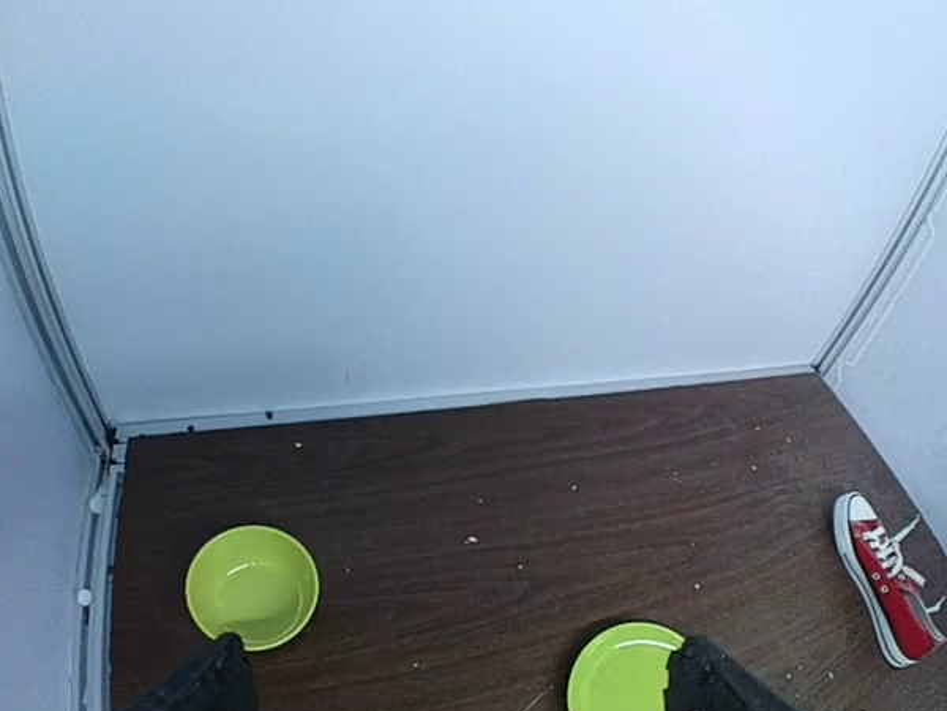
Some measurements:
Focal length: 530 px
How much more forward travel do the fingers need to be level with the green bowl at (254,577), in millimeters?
266 millimeters more.

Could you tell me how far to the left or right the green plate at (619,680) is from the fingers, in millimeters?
Roughly 147 millimeters right.

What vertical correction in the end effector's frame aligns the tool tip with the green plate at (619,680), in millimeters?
Go 325 millimeters down.

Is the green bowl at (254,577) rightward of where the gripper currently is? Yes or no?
No.

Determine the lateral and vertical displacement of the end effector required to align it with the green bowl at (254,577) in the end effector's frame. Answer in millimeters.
Move 184 millimeters left and 242 millimeters down.

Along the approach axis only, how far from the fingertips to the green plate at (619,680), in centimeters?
21.9 centimeters.

